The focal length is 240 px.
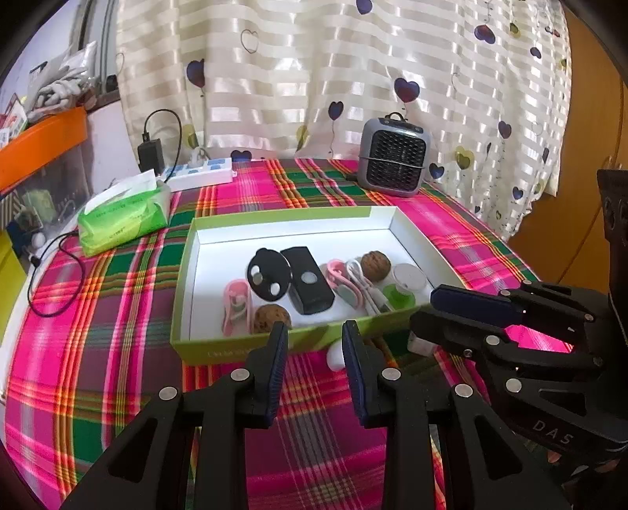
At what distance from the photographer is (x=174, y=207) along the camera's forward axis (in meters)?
0.319

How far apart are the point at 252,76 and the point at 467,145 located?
1.999 feet

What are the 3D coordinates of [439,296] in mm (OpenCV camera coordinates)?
(78, 19, 135)

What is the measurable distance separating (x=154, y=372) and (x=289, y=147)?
494 millimetres

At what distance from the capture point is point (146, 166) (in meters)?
0.326

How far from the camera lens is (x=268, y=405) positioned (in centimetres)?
6.8

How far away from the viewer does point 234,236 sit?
255 millimetres

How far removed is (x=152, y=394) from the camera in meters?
0.127

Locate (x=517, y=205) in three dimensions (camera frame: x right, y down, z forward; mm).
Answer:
(754, -226, 638)

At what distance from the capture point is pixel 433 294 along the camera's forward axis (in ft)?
0.453

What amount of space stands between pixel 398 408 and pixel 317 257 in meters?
0.199

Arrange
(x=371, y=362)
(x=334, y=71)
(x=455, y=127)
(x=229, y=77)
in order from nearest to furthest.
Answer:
(x=371, y=362)
(x=229, y=77)
(x=334, y=71)
(x=455, y=127)

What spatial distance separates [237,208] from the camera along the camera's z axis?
319mm

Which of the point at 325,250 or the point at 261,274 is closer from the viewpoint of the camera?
the point at 261,274

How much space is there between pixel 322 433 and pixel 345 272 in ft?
0.451

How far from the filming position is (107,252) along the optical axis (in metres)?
0.227

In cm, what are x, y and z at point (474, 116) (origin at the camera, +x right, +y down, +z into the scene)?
(46.0, -43.0, 47.8)

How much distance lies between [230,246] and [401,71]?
1.776ft

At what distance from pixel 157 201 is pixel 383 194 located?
356 millimetres

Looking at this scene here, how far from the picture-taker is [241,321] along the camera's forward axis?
16.9 centimetres

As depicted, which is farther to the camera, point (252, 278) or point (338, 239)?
point (338, 239)

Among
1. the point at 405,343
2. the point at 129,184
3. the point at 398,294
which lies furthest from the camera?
the point at 129,184

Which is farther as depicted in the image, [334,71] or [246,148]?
[246,148]
